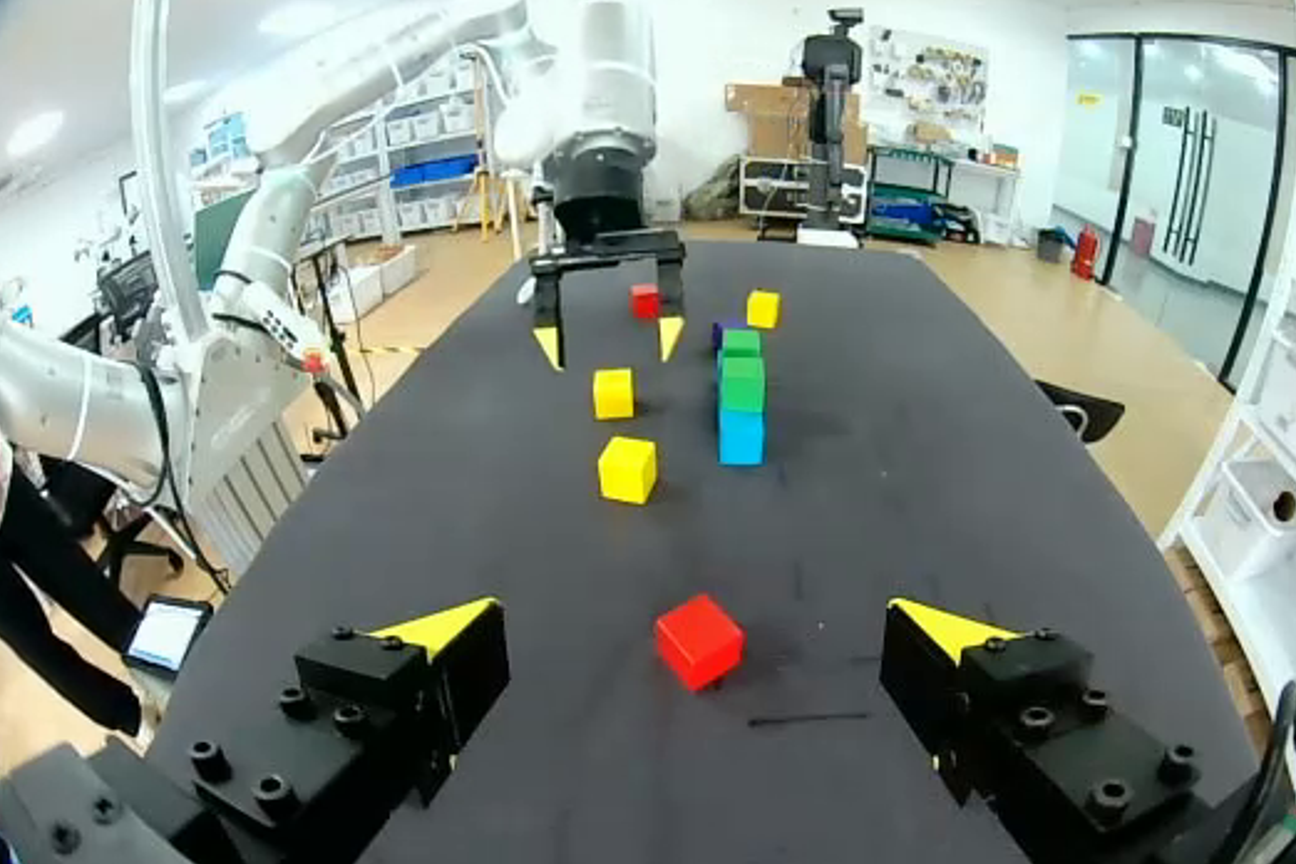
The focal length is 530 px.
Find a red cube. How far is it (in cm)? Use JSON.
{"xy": [701, 639], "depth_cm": 22.7}
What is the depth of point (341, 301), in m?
2.417
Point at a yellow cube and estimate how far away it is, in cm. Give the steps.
Location: (629, 465)
Opposite edges: (628, 438), (628, 502)
Size in the image = 502 − 438 = 64 px
Real size ≈ 4.3 cm
Depth = focal length × real size / size in the image = 530 × 4.3 / 64 = 35.6 cm
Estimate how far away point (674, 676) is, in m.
0.240
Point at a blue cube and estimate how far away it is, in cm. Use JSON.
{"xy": [738, 428], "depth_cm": 37.1}
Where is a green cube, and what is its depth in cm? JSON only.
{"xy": [743, 368], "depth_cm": 37.7}
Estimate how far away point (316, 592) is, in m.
0.256
